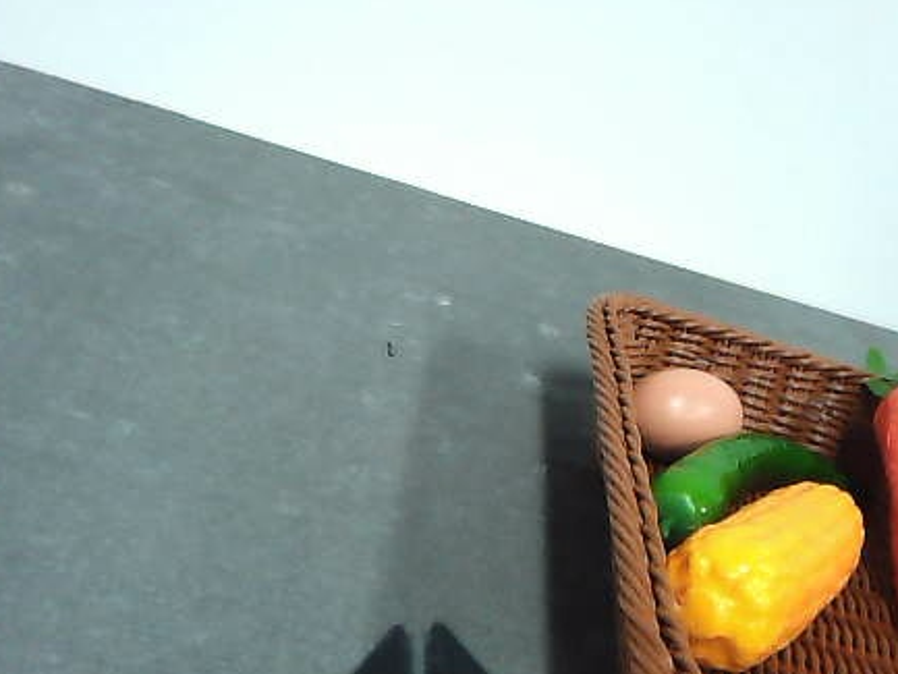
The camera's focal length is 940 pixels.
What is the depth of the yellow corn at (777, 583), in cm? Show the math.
True span: about 4.4 cm
Endpoints: (740, 508), (801, 630)
Apparent span = sqrt((801 - 740)^2 + (630 - 508)^2) = 136 px
Distance = focal length * true span / apparent span = 940 * 4.4 / 136 = 30.4 cm
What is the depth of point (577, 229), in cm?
73.9
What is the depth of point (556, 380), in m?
0.511
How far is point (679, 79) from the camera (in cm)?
67.7
